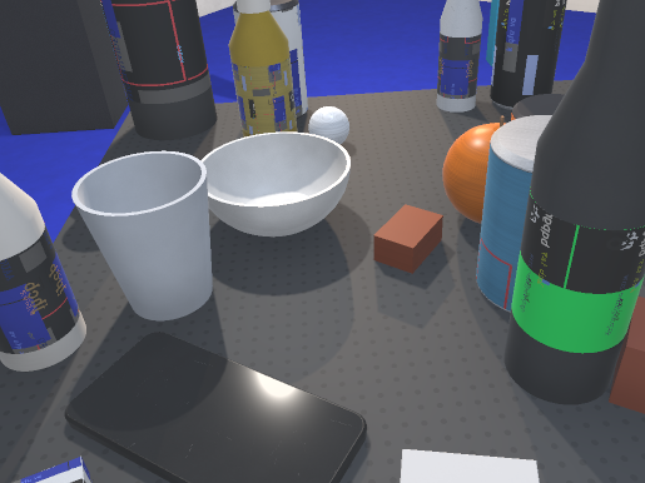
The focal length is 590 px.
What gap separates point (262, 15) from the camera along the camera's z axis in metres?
0.531

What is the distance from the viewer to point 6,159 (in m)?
2.087

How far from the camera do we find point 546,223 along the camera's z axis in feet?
0.869

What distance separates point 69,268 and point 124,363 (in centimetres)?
13.0

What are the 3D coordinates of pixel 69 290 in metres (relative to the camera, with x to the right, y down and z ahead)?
(-0.154, 0.030, 0.370)

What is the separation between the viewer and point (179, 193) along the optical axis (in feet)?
1.328

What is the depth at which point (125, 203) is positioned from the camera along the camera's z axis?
0.401 metres

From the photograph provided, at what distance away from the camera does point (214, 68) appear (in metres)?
2.746

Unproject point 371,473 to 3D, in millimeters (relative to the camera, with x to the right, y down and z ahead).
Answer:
(24, 114, 291)

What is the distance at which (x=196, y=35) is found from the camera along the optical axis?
1.932 feet

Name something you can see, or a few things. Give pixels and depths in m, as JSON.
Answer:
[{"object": "ball", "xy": [330, 124], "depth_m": 0.557}, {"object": "block", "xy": [407, 238], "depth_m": 0.412}, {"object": "can", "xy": [527, 39], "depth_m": 0.581}, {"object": "bottle", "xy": [262, 68], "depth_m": 0.542}]

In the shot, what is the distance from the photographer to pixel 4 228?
0.317 m
